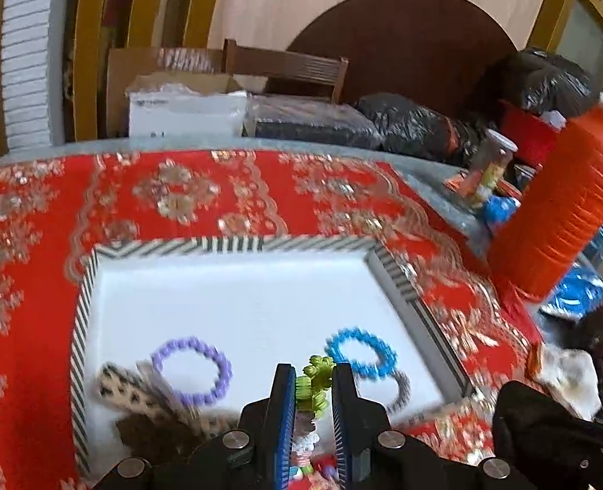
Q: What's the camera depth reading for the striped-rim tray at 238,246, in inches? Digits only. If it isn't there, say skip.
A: 14.2
